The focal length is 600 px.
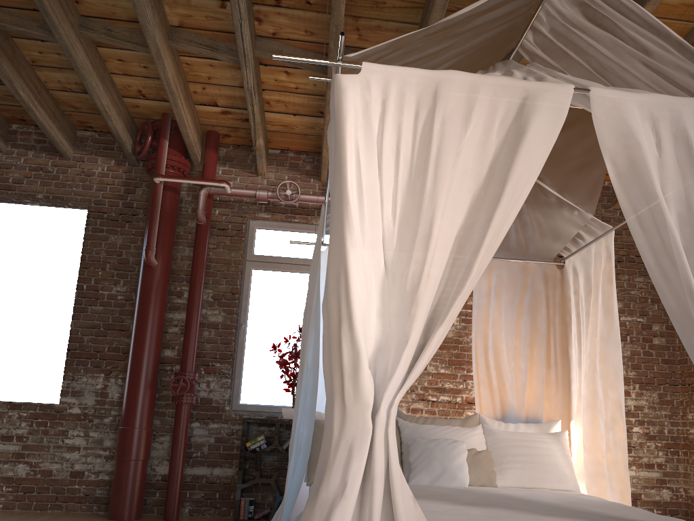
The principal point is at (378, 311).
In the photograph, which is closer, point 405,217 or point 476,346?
point 405,217

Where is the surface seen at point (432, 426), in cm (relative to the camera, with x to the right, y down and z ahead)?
(38, 76, 398)

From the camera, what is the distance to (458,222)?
2.08 metres

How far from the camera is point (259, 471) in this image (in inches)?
195

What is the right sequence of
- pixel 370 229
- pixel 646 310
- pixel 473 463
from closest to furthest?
pixel 370 229 < pixel 473 463 < pixel 646 310

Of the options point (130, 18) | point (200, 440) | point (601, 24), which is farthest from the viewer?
point (200, 440)

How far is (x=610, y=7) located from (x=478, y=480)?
2.60m

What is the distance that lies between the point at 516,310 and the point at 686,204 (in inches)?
88.2

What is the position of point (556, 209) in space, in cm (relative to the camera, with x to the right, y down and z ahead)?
(116, -66, 387)

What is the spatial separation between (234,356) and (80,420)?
1375 mm

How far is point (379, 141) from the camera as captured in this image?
2085 millimetres

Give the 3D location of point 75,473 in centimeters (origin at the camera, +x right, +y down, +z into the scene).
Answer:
(-252, 135, 501)

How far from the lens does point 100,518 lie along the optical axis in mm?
4764

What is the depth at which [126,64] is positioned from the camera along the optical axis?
454 cm

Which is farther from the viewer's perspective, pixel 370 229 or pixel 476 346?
pixel 476 346

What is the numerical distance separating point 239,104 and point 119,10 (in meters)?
1.20

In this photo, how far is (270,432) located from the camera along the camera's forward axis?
525 centimetres

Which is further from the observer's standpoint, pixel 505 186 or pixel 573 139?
pixel 573 139

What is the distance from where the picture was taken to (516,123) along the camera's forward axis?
214cm

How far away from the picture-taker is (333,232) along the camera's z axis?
2040 millimetres

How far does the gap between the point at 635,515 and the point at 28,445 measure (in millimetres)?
4689

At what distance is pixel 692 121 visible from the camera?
220cm

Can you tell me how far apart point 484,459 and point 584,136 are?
203cm
